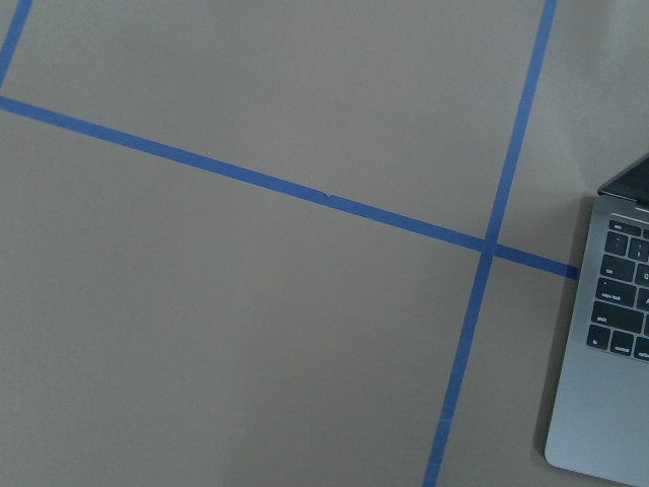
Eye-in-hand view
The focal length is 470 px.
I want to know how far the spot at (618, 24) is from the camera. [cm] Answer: 39 cm
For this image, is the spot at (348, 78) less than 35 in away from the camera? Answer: yes
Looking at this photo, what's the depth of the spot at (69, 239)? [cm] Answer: 35 cm
